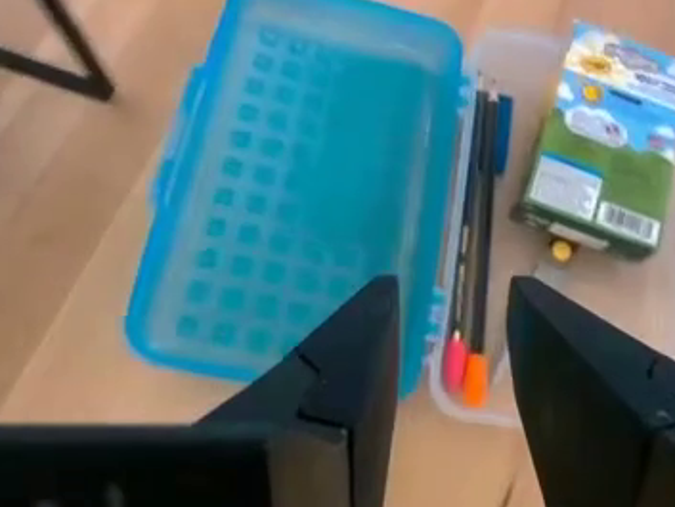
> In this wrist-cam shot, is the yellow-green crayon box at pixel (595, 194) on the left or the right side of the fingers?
right
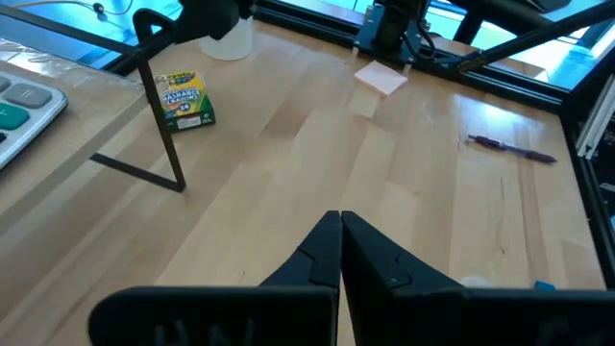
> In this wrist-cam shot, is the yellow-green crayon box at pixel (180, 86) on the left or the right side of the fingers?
left
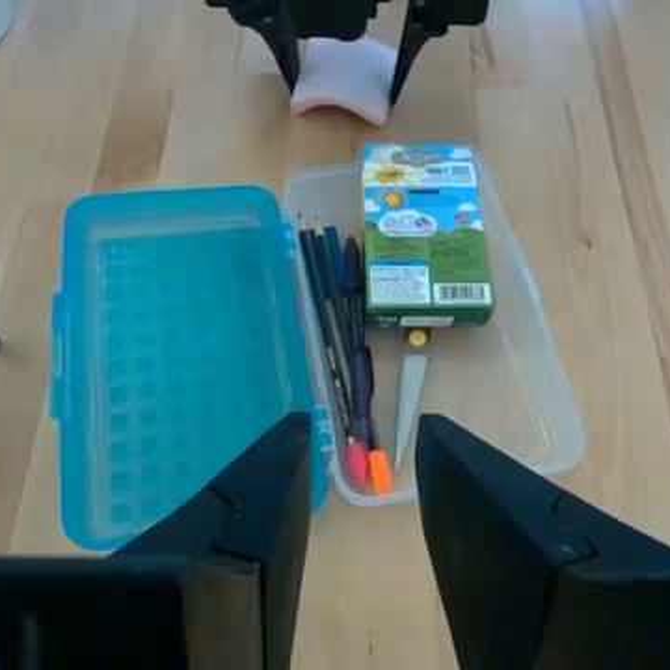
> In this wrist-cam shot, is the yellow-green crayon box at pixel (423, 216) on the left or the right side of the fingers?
right
